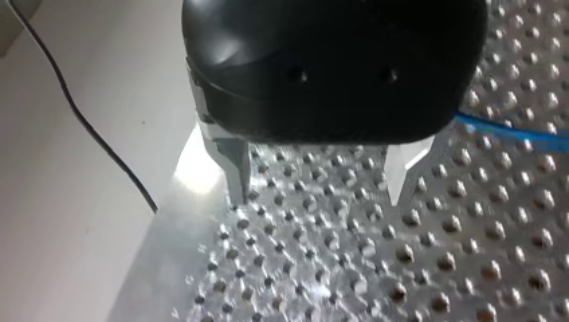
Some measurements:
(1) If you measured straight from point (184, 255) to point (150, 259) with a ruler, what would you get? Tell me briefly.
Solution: The distance from point (184, 255) to point (150, 259) is 26mm.
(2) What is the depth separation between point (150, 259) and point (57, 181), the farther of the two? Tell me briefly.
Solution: Behind point (150, 259), at a greater camera distance, sits point (57, 181), by 1128mm.
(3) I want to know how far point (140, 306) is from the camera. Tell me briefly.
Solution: Along the camera's viewing axis, point (140, 306) is 255mm out.
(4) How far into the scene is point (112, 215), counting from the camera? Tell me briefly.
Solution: Point (112, 215) appears at a camera distance of 1226mm.
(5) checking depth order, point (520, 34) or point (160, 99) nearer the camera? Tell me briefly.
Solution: In the depth comparison of point (520, 34) and point (160, 99), the closer one is point (520, 34).
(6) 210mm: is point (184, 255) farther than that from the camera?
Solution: yes
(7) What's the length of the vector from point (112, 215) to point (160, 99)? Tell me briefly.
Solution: A string stretched from point (112, 215) to point (160, 99) would measure 472mm.
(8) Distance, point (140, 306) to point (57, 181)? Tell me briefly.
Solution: From point (140, 306) to point (57, 181) it is 1338mm.
